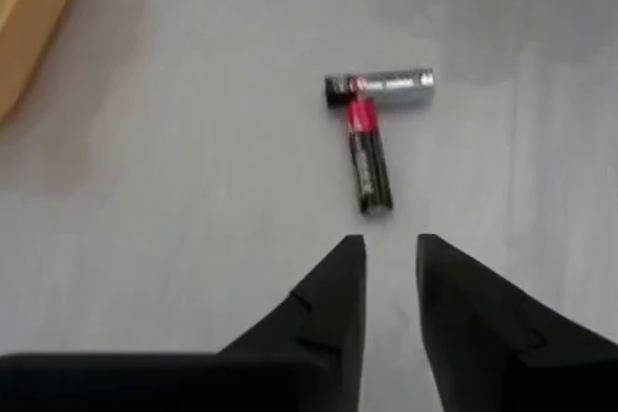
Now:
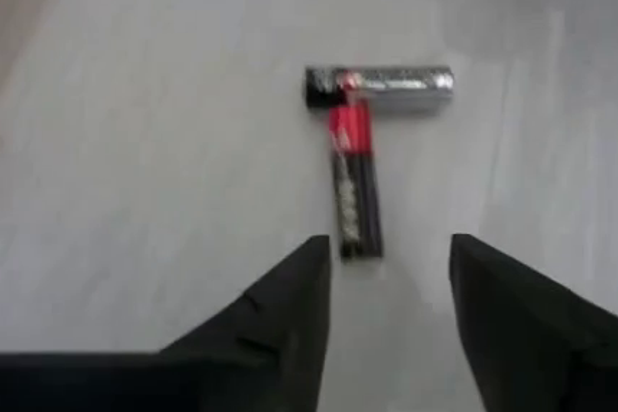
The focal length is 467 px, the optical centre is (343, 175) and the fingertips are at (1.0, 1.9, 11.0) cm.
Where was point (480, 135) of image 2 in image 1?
[459, 118]
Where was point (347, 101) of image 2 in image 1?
[357, 98]
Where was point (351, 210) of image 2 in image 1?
[366, 173]
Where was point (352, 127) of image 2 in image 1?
[363, 116]
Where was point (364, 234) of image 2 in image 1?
[376, 189]
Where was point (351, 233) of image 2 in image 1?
[366, 187]
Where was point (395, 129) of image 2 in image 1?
[395, 118]
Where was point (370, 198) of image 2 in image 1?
[379, 164]
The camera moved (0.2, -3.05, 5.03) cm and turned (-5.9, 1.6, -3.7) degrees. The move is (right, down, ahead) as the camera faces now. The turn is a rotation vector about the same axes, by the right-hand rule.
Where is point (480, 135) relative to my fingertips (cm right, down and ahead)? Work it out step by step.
Match in image 1: (459, 118)
Lens distortion: small
Corrected for the turn = (459, 118) rotated by (5.9, -1.6, 3.7) degrees = (452, 76)
Parallax in y = 76 - 135 = -59 px
Pixels from centre = 76 - 175 = -99 px
Depth = (focal length * move down - pixels from centre * move ahead) / parallax = (467 * (-3.05) - (-99) * 5.03) / (-59) = (-1424.35 - (-497.97)) / (-59) = -926.38 / (-59) = 15.7 cm
Right of the camera = (x - centre x) * depth / focal length = (480 - 343) * 15.7 / 467 = 4.6 cm
Down from the camera = (y - centre y) * depth / focal length = (135 - 175) * 15.7 / 467 = -1.3 cm
Offset = (right, down, depth) - fingertips = (4.6, -1.3, 15.7) - (1.0, 1.9, 11.0) = (3.6, -3.2, 4.7) cm
Would closing now pinch that exact spot? no
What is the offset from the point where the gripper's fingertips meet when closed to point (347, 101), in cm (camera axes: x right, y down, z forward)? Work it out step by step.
Match in image 1: (357, 98)
Lens distortion: small
Corrected for the turn = (357, 98) rotated by (5.9, -1.6, 3.7) degrees = (351, 48)
Parallax in y = 48 - 101 = -53 px
Pixels from centre = 48 - 175 = -127 px
Depth = (focal length * move down - pixels from centre * move ahead) / parallax = (467 * (-3.05) - (-127) * 5.03) / (-53) = (-1424.35 - (-638.81)) / (-53) = -785.54 / (-53) = 14.8 cm
Right of the camera = (x - centre x) * depth / focal length = (347 - 343) * 14.8 / 467 = 0.1 cm
Down from the camera = (y - centre y) * depth / focal length = (101 - 175) * 14.8 / 467 = -2.3 cm
Offset = (right, down, depth) - fingertips = (0.1, -2.3, 14.8) - (1.0, 1.9, 11.0) = (-0.9, -4.2, 3.8) cm
Would closing now pinch that exact spot? no
